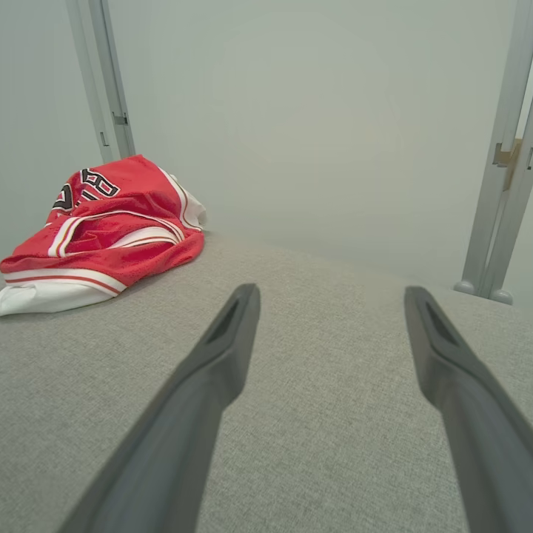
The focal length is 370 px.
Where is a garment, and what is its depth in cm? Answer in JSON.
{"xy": [122, 232], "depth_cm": 43.7}
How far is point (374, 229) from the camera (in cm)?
77.2
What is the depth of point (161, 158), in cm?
100.8
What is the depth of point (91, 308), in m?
0.377
